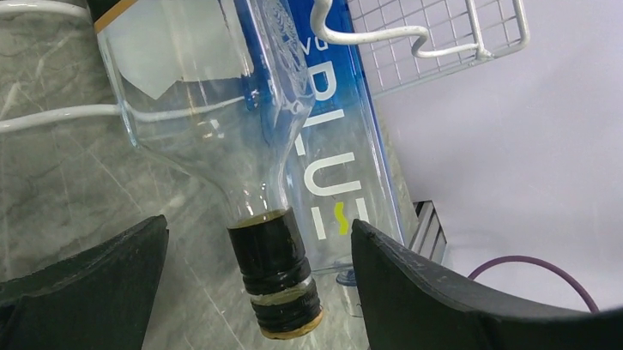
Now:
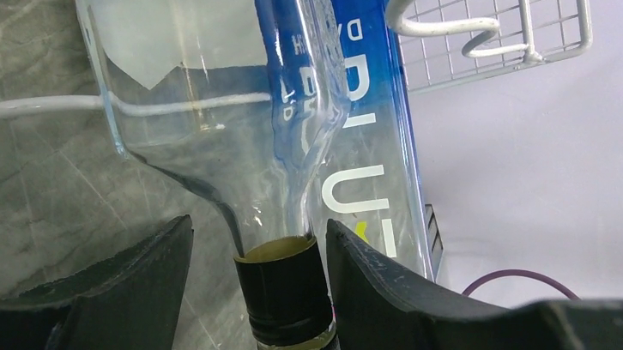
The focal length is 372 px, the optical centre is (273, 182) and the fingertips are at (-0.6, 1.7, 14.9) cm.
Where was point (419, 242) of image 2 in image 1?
[389, 214]
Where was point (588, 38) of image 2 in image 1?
[526, 35]
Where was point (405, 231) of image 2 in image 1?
[376, 207]
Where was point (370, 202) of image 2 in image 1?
[345, 184]
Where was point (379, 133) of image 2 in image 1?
[348, 126]
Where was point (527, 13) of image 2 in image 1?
[474, 17]
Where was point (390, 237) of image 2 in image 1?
[364, 213]
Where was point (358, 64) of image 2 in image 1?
[326, 70]
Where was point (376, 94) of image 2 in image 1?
[343, 94]
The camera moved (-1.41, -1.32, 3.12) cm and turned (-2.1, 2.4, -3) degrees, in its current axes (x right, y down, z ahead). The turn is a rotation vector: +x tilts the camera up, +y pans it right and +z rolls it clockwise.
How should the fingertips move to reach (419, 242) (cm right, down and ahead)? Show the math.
Match in image 1: (389, 214)
Lens distortion: small
Without the rotation = (389, 214) rotated by (2.1, -2.4, 3) degrees = (370, 206)
Disparity in x = 370 - 419 = -49 px
Pixels from centre = 370 - 273 = 97 px
Depth = (focal length * move right - pixels from centre * move ahead) / disparity = (372 * (-1.41) - 97 * 3.12) / (-49) = (-524.52 - 302.64) / (-49) = -827.16 / (-49) = 16.9 cm
Right of the camera = (x - centre x) * depth / focal length = (419 - 273) * 16.9 / 372 = 6.6 cm
Down from the camera = (y - centre y) * depth / focal length = (242 - 182) * 16.9 / 372 = 2.7 cm
Offset = (right, down, depth) - fingertips = (6.6, 2.7, 16.9) - (-0.6, 1.7, 14.9) = (7.2, 1.0, 2.0) cm
If I closed now, would that point be between the fingertips? no
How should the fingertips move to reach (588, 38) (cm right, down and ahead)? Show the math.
Match in image 1: (526, 35)
Lens distortion: small
Without the rotation = (526, 35) rotated by (2.1, -2.4, 3) degrees = (515, 36)
Disparity in x = 515 - 588 = -73 px
Pixels from centre = 515 - 273 = 242 px
Depth = (focal length * move right - pixels from centre * move ahead) / disparity = (372 * (-1.41) - 242 * 3.12) / (-73) = (-524.52 - 755.04) / (-73) = -1279.56 / (-73) = 17.5 cm
Right of the camera: about 15.0 cm
Down from the camera: about -6.9 cm
Offset = (right, down, depth) - fingertips = (15.0, -6.9, 17.5) - (-0.6, 1.7, 14.9) = (15.6, -8.6, 2.6) cm
If I closed now, would that point be between the fingertips? no
